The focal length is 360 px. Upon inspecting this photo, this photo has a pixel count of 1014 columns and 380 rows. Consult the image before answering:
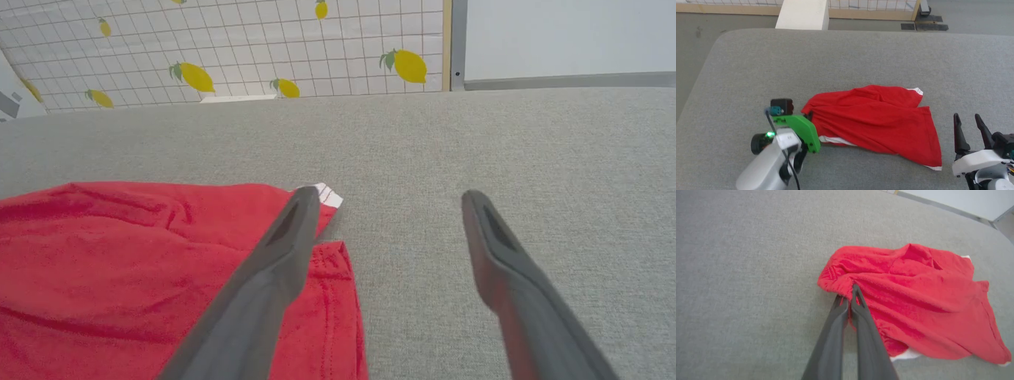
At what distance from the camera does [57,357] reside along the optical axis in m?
0.21

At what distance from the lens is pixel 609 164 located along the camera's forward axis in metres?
0.27

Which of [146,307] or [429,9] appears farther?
[429,9]

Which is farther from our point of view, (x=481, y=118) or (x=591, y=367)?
(x=481, y=118)

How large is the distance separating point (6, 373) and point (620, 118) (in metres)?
0.49

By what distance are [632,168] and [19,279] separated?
16.59 inches

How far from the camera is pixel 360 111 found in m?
0.41

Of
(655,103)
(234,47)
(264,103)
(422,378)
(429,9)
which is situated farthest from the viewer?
(234,47)

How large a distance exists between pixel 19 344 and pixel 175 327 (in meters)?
0.09

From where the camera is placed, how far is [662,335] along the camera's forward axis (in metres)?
0.17

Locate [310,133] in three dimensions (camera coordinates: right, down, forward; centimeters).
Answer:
(-2.7, -5.9, 37.6)

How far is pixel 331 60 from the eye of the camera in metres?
0.92

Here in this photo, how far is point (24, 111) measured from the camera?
4.104ft

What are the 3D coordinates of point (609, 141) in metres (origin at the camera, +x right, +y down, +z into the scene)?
(0.235, -0.041, 0.290)

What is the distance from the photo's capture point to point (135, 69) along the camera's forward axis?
1058 millimetres

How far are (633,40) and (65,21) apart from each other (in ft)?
4.97

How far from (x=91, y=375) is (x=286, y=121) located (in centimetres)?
27.6

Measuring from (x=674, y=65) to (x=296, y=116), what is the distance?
1.10 meters

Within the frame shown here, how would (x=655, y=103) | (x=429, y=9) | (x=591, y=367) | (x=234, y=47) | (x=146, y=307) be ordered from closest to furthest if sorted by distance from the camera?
1. (x=591, y=367)
2. (x=146, y=307)
3. (x=655, y=103)
4. (x=429, y=9)
5. (x=234, y=47)

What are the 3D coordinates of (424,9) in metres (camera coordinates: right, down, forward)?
(0.198, -0.414, 0.790)

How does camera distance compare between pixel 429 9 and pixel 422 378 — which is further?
pixel 429 9

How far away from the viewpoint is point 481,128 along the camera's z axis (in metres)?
0.34

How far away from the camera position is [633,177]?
253 millimetres
